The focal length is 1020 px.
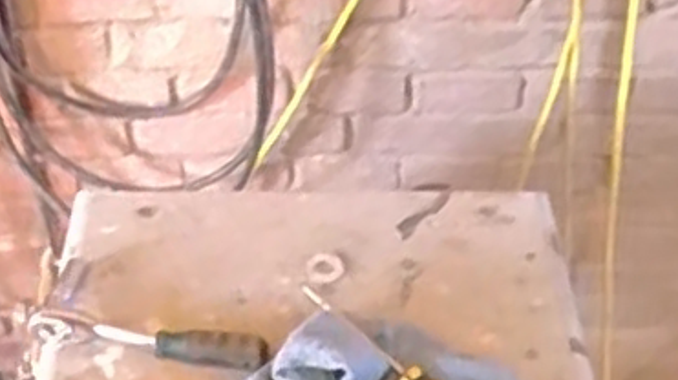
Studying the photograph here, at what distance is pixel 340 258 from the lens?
2.367 feet

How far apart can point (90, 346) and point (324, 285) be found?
160mm

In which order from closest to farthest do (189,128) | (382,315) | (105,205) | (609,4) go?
(382,315), (105,205), (609,4), (189,128)

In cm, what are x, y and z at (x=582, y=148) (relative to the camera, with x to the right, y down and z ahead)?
(29.7, -5.0, 124.2)

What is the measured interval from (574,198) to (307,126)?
35.1cm

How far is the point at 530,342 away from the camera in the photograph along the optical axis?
677 mm

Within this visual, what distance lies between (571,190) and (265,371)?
75.1 centimetres

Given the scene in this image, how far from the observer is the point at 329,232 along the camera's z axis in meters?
0.748

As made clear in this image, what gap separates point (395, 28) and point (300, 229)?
45.4 cm

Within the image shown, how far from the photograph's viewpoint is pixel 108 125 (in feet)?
4.031

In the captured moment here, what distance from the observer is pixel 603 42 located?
115.8cm

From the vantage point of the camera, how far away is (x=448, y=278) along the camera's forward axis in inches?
28.34

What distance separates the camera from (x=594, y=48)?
3.800ft

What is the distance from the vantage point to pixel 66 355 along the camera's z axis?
0.654 metres

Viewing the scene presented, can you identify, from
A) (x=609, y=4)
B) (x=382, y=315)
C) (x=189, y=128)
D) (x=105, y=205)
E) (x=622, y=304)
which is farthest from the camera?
(x=622, y=304)

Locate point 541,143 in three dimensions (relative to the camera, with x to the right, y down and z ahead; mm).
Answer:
(244, -56, 1223)

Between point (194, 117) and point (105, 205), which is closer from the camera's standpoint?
point (105, 205)

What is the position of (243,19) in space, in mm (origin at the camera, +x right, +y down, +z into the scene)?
(-102, -184, 1102)

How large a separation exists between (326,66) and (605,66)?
1.062ft

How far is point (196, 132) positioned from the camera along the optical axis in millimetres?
1250

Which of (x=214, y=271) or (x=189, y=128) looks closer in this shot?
(x=214, y=271)

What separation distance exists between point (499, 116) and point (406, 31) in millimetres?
164

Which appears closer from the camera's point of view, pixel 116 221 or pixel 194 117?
pixel 116 221
